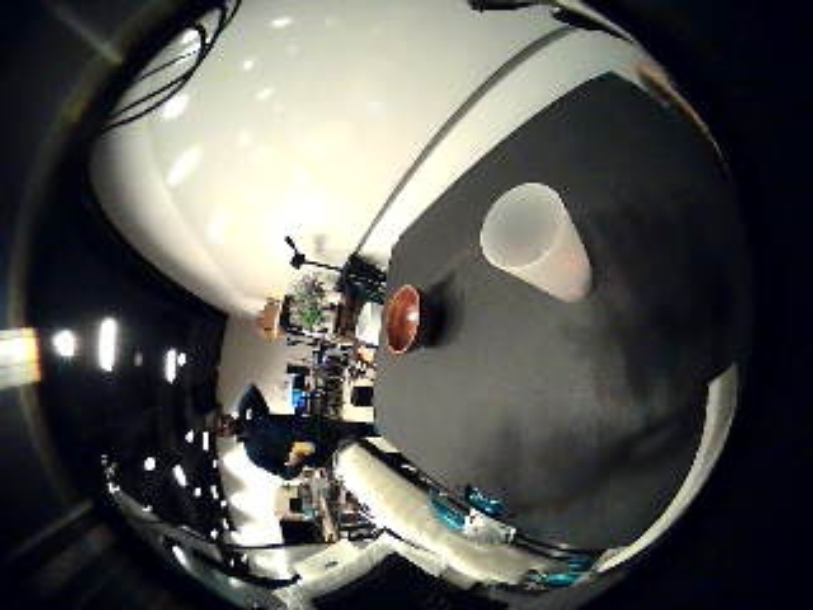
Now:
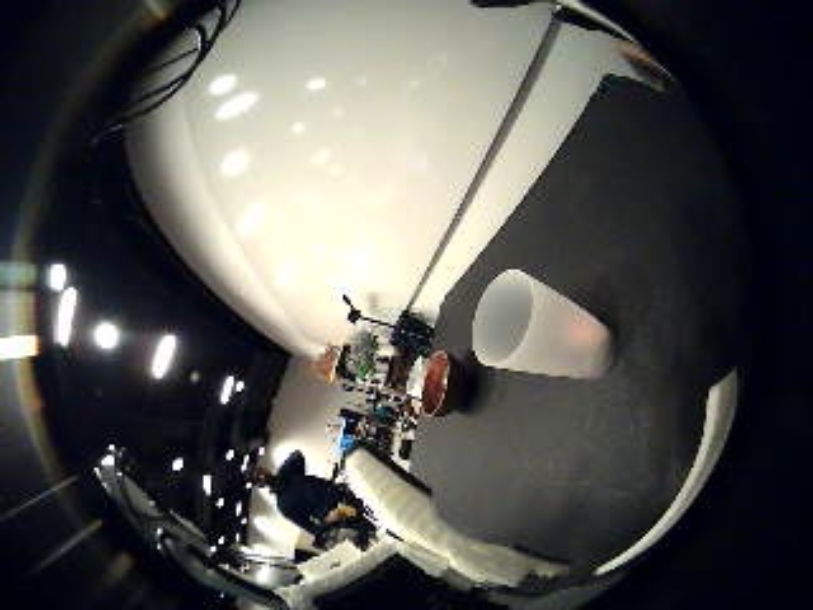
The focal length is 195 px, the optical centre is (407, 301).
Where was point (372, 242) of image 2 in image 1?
[324, 175]
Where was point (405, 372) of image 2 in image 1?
[353, 317]
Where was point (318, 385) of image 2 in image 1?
[260, 343]
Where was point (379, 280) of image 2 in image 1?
[328, 221]
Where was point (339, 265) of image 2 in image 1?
[282, 203]
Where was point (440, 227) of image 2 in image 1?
[400, 167]
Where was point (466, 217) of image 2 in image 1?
[430, 159]
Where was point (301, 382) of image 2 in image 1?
[241, 343]
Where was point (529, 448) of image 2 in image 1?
[511, 371]
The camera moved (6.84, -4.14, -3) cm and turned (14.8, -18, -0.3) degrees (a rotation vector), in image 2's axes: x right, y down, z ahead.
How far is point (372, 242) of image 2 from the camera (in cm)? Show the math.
Match in image 1: (324, 175)
Lens distortion: too large to triangulate
Estimated depth ≈ 85.9 cm
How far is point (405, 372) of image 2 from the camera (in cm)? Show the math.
Match in image 1: (353, 317)
Lens distortion: small
Without the rotation = (353, 317) rotated by (-14.8, 18, 0.3) degrees = (414, 369)
Disparity in x = 414 - 405 = 9 px, too small to triangulate
Estimated depth ≈ 154.9 cm
